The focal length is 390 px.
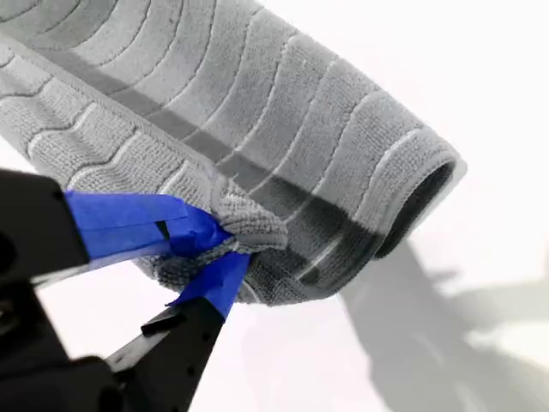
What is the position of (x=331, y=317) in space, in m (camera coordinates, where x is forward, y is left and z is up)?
(0.192, -0.026, -0.055)

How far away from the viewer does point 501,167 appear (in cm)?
15.8

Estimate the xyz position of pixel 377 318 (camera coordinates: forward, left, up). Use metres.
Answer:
(0.184, -0.047, -0.053)

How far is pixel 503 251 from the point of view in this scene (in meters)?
0.16

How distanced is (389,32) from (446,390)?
16.2 centimetres

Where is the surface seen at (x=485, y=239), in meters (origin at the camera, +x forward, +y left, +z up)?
(0.164, -0.087, -0.014)

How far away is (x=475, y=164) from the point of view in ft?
0.53

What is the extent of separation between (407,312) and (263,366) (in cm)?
8.5

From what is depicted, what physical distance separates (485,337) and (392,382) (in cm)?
4.9

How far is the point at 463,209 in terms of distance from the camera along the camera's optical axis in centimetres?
16.8

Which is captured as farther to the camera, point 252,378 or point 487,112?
point 252,378

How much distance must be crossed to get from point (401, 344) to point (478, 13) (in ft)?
0.47

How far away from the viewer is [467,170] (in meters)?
0.17

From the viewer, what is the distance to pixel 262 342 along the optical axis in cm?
20.8

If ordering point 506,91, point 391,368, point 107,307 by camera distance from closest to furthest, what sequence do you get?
point 506,91 → point 391,368 → point 107,307

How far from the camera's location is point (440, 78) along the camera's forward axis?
0.535 feet

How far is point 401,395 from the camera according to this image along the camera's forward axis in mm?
186

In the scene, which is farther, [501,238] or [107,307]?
[107,307]

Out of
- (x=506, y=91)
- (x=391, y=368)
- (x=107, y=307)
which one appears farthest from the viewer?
(x=107, y=307)

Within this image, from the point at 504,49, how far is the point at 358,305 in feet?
0.41

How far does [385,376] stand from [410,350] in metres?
0.02

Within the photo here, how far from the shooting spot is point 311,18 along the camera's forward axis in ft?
0.62
